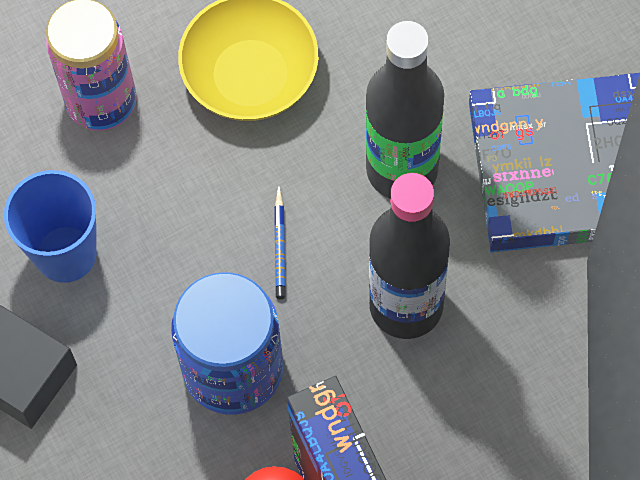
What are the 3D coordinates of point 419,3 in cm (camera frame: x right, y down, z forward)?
(8.5, -20.3, 173.8)

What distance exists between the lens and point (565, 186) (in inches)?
64.67

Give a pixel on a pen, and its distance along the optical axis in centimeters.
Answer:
[279, 248], 164.9 centimeters

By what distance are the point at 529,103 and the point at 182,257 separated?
0.312 metres

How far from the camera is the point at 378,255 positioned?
4.915ft

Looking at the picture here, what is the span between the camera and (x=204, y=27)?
170.8 cm

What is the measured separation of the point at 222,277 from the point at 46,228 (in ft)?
0.672

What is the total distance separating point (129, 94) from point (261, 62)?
120 millimetres

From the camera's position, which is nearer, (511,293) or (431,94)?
(431,94)

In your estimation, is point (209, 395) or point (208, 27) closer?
point (209, 395)

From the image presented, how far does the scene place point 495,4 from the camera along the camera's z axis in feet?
5.696

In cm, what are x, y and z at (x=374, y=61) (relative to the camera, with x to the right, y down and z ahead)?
(4.6, -15.1, 171.9)

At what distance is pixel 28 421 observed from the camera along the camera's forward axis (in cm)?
158.8

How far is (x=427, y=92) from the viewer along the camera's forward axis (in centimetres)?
152.3

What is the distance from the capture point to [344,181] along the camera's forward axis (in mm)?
1679

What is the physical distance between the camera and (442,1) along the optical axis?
1.738 m

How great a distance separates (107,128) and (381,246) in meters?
0.316

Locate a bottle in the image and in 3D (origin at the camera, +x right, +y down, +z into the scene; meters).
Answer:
(408, 261), at (0.065, 0.016, 1.484)
